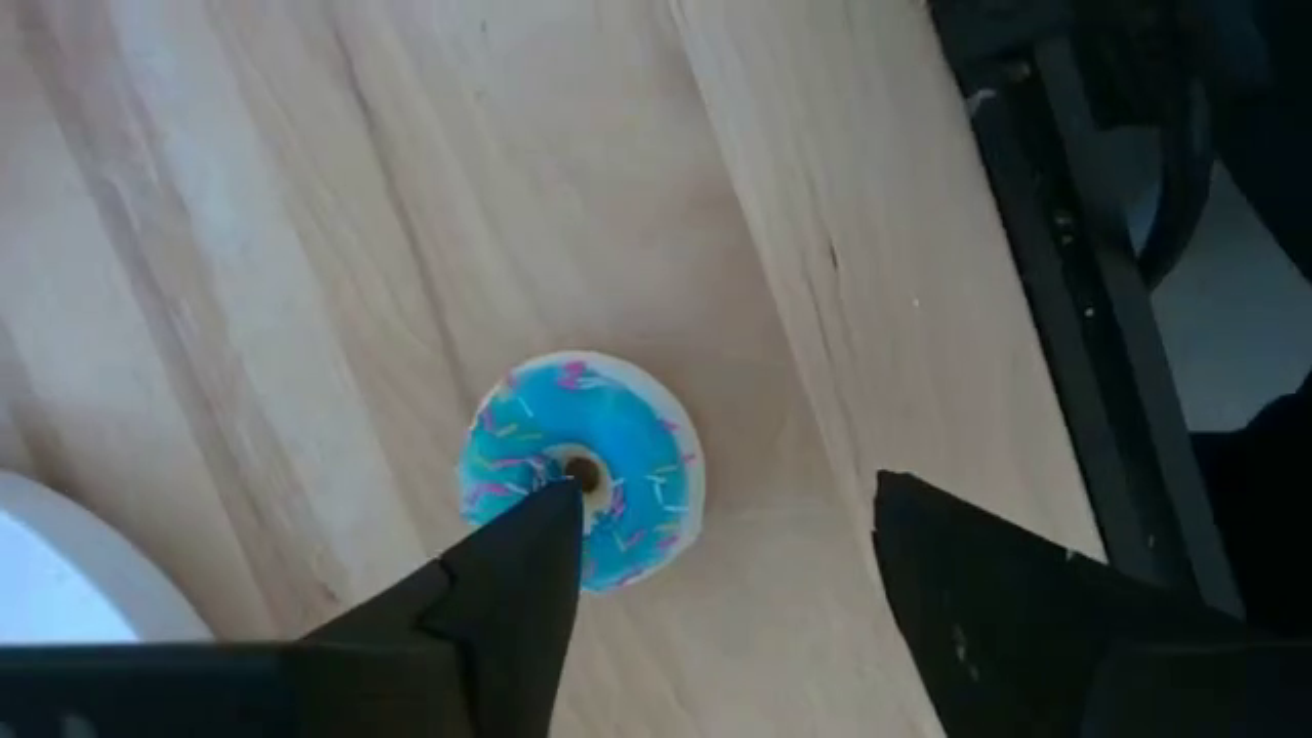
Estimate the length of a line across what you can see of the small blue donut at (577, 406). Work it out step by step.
Actual size ≈ 4.7 cm
Edges: (482, 402), (697, 529)
Apparent size = sqrt((697 - 482)^2 + (529 - 402)^2) = 250 px
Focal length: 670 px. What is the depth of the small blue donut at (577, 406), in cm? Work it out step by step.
Depth = focal length * actual size / apparent size = 670 * 4.7 / 250 = 12.6 cm
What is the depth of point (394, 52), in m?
0.135
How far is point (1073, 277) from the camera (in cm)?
11.9
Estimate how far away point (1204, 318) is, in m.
0.115
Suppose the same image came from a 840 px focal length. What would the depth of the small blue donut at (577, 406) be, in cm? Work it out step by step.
Depth = focal length * actual size / apparent size = 840 * 4.7 / 250 = 15.8 cm
